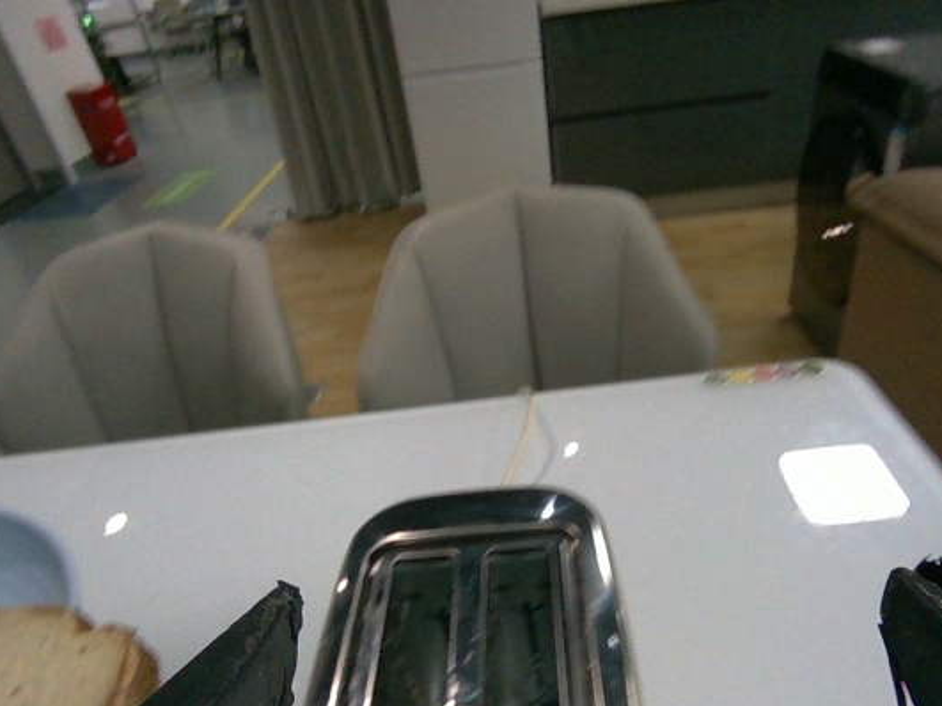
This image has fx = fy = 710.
1. Align with the toaster at pixel column 474, row 676: left or right?
Compared with the jaws, the toaster at pixel column 474, row 676 is off to the left.
2. Teleop question: on the wrist feed, do I drive up or down to aim at the toaster at pixel column 474, row 676?
Seen from the hand camera, aiming at the toaster at pixel column 474, row 676 calls for a shift down.
3. What is the forward (approach-axis) distance from the jaw tips to the toaster at pixel column 474, row 676 in millimeters?
The axial distance from the jaws to the toaster at pixel column 474, row 676 is 154 mm.
